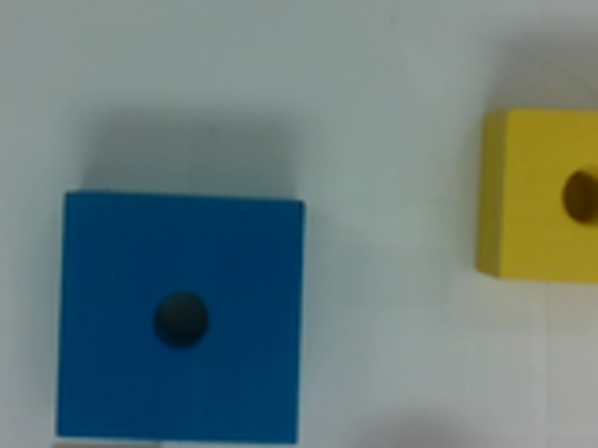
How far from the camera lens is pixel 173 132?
34.4 centimetres

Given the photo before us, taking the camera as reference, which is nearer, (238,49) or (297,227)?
(297,227)

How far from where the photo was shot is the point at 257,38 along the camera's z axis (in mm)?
345

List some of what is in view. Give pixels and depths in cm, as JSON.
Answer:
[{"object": "blue block", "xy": [180, 315], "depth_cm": 33.3}]

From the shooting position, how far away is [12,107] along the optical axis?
34.0 centimetres

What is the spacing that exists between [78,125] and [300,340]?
96 millimetres

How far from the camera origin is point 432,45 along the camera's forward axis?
0.350m

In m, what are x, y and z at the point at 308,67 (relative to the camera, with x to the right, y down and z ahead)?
(0.003, -0.049, 0.347)

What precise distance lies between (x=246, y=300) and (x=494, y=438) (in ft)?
0.309

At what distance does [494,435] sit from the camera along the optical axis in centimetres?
35.5

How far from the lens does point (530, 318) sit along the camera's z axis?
1.165 ft

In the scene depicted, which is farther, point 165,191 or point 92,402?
point 165,191

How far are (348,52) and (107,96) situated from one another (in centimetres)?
7.6

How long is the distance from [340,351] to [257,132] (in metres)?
0.073

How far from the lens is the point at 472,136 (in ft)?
1.154

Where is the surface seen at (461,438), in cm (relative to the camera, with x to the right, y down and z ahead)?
(5.0, 6.6, 35.5)

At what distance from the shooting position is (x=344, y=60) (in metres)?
0.348
